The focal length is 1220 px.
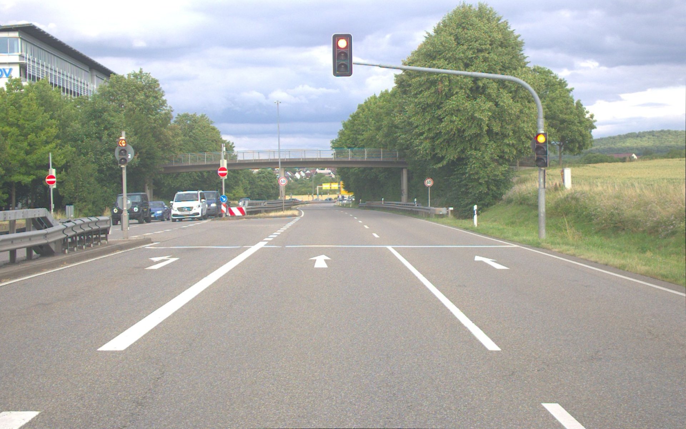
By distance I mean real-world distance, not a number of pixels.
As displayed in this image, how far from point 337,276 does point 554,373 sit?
1149cm

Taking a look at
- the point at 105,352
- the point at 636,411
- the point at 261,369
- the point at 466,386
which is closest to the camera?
the point at 636,411

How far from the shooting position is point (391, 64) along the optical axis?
39.1 metres

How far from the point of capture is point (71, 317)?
48.6 ft

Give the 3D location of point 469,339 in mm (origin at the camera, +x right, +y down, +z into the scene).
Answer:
(1330, 1324, 12670)

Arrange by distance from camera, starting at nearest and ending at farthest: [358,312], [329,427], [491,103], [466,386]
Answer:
[329,427], [466,386], [358,312], [491,103]

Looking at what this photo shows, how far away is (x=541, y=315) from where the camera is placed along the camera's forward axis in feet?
50.1

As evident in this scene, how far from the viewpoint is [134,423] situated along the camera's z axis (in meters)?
8.04

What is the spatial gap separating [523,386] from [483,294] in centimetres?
852

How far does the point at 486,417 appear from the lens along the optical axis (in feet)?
27.1

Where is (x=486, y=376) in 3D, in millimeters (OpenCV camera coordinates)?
(1206, 1373, 10138)

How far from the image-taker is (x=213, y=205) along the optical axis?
77.2m

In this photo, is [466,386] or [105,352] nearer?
[466,386]

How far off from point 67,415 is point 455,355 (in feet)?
14.3

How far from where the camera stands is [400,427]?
8004 mm

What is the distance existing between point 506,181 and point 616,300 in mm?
59768

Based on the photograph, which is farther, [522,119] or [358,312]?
[522,119]

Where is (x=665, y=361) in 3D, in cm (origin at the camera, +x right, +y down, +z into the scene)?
(297, 137, 1119)

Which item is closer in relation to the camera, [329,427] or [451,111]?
[329,427]

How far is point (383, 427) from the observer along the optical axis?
7.96 m

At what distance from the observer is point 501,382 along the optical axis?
981cm

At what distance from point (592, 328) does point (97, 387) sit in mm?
6442

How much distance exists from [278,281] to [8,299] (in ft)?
15.4
